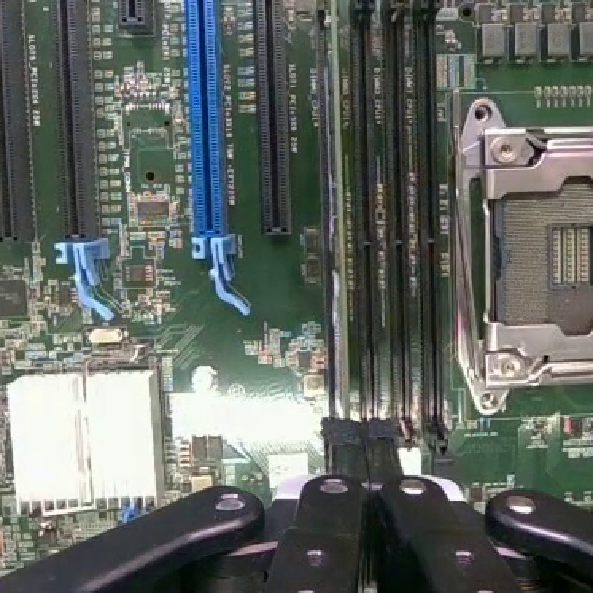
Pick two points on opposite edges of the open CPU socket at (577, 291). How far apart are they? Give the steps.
Actual size ≈ 8.4 cm
Edge pixels: (570, 127), (582, 383)
Apparent size = √((582 − 570)² + (383 − 127)²) = 256 px
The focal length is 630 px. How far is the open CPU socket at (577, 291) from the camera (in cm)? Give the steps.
Distance = focal length × actual size / apparent size = 630 × 8.4 / 256 = 20.7 cm
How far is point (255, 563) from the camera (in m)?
0.09
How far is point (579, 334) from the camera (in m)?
0.21
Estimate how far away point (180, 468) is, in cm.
20.7
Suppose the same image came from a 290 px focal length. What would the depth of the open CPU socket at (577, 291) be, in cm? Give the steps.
Distance = focal length × actual size / apparent size = 290 × 8.4 / 256 = 9.5 cm
